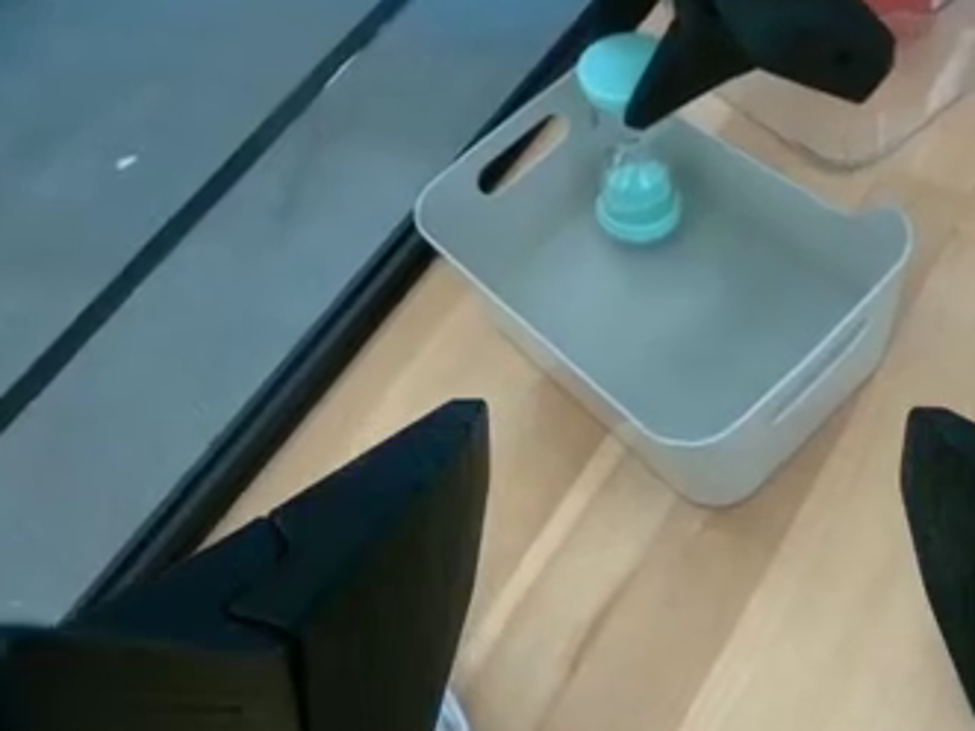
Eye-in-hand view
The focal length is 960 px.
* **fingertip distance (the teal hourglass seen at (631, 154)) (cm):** 37.3
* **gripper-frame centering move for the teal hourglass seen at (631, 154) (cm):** 0.2 right; 4.9 down
